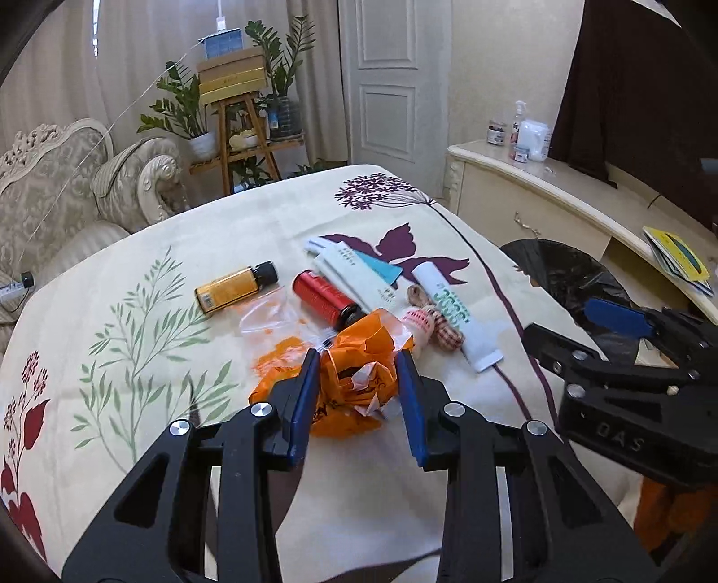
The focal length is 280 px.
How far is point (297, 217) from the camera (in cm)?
31.1
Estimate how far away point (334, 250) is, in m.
0.235
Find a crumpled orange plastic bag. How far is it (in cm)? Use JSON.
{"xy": [354, 381], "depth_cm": 11.1}
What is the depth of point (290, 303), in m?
0.213
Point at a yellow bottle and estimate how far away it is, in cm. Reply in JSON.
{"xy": [236, 287], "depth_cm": 20.3}
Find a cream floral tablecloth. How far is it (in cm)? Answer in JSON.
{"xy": [157, 278], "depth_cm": 24.7}
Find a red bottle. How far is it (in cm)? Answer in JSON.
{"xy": [325, 298], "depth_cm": 18.8}
